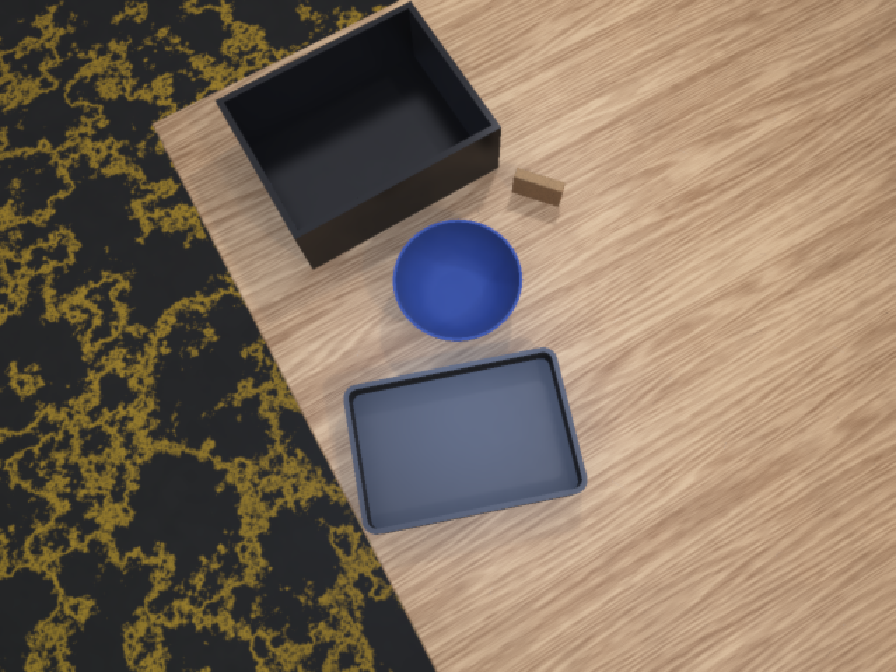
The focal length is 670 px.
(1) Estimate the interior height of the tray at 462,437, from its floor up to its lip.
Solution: around 27 millimetres
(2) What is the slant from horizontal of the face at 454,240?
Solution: around 58 deg
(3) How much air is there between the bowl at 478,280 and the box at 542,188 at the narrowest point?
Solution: around 73 millimetres
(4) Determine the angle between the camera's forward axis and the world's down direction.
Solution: around 17 deg
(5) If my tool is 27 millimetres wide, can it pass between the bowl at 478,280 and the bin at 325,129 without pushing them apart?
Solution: yes
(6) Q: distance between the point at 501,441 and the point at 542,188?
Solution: around 279 millimetres
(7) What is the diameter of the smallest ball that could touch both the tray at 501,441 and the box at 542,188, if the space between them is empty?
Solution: around 176 millimetres
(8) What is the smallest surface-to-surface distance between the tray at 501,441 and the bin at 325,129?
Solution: around 150 millimetres
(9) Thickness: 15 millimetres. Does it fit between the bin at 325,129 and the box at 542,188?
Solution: yes
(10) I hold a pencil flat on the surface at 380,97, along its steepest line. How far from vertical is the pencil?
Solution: around 90 deg
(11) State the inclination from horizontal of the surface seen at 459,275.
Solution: around 2 deg
